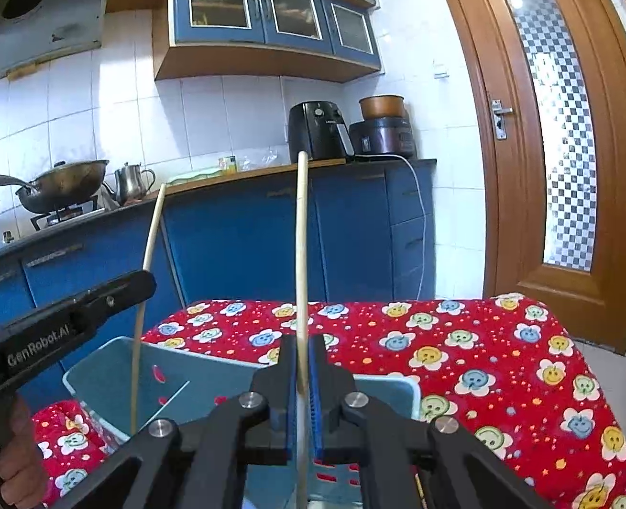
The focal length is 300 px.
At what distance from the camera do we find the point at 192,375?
0.494 feet

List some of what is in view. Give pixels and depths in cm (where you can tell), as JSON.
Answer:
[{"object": "red flower-print cloth", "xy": [490, 367], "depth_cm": 23.1}, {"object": "holder", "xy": [107, 377], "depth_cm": 15.0}, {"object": "wooden door", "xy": [552, 128]}]

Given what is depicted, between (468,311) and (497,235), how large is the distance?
1.086 metres

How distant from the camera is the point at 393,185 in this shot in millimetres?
1176

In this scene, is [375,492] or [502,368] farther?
[502,368]

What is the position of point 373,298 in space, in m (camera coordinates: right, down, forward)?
(0.250, 0.179, 1.191)

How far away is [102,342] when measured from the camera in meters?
0.561

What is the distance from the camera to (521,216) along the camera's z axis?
1065 mm

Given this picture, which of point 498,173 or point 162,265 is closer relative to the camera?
point 162,265

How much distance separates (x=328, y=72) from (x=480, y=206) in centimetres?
103.0

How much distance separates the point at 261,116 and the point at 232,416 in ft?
4.732

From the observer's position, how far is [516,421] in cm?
16.1

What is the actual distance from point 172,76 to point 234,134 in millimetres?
406

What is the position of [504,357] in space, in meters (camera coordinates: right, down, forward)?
(0.198, 0.102, 0.241)

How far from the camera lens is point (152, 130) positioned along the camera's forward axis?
1.000 metres

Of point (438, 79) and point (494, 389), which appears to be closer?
point (494, 389)

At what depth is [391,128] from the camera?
124.4 centimetres

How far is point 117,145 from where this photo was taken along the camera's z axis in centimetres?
91.9
